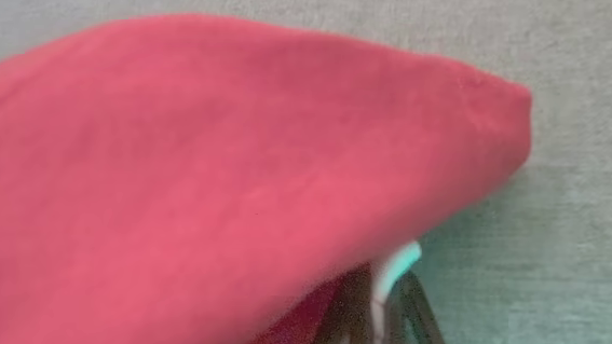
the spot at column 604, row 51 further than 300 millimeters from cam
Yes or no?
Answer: No.
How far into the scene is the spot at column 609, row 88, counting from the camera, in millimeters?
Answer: I'd say 124 millimeters.
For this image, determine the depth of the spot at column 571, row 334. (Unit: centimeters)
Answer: The depth is 8.9 centimeters.
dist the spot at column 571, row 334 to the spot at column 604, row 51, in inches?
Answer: 3.1 inches
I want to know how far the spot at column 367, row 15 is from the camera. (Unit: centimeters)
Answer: That's 16.4 centimeters.
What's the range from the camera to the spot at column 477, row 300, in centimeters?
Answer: About 9.8 centimeters from the camera.
